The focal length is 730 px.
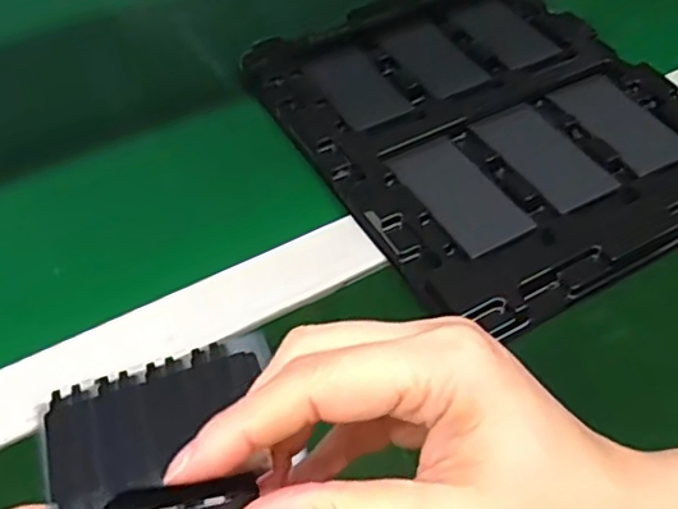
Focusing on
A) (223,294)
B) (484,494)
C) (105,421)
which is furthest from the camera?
(223,294)

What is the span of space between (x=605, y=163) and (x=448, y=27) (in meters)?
0.178

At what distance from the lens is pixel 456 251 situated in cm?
37.7

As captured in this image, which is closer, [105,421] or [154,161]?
[105,421]

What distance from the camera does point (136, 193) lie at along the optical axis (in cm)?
46.8

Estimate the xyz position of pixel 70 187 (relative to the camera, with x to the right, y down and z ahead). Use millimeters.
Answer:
(-167, -42, 473)

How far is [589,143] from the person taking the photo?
426 millimetres

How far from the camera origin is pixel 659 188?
400 mm

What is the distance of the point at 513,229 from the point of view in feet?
1.268

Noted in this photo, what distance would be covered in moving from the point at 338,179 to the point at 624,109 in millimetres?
189

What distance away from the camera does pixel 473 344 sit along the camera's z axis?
18.7 cm

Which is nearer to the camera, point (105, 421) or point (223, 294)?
point (105, 421)

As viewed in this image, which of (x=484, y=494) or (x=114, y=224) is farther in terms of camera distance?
(x=114, y=224)

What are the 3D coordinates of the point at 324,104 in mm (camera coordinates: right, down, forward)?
(-8, -96, 469)

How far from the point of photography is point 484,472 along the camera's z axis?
17.8 centimetres

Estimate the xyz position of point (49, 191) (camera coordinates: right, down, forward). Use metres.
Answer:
(-0.180, -0.040, 0.472)

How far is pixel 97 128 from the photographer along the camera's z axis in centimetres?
49.6

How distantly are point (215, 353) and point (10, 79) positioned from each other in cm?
28.7

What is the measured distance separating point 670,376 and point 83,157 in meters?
0.376

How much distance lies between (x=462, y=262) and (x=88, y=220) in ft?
0.771

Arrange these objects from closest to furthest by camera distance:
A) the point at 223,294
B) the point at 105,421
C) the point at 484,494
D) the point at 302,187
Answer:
the point at 484,494 < the point at 105,421 < the point at 223,294 < the point at 302,187

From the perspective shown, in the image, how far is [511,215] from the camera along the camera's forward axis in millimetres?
392

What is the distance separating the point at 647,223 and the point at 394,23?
247 millimetres
